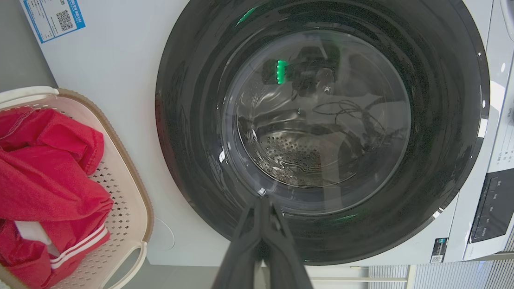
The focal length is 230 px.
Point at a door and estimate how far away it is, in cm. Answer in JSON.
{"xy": [435, 195], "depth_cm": 31.2}
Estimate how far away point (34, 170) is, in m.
0.26
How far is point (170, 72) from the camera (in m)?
0.29
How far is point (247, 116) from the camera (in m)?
0.37
